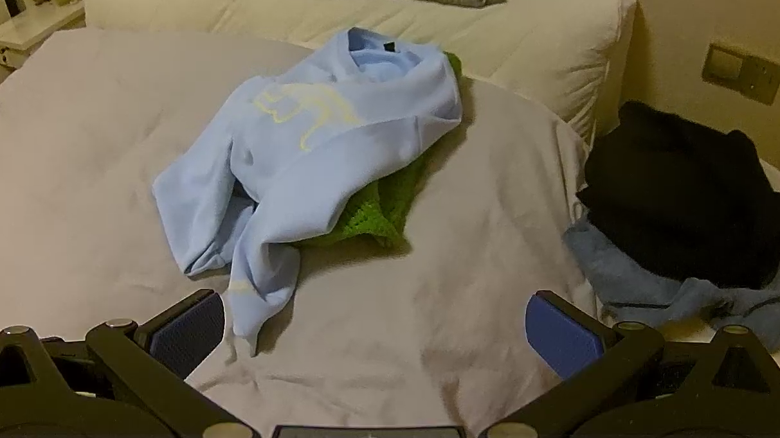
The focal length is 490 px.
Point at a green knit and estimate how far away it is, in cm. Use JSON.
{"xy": [382, 214], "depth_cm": 52.6}
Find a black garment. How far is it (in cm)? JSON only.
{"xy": [690, 201], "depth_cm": 50.2}
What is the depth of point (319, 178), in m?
0.522
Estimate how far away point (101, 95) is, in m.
0.817
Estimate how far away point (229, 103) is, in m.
0.707
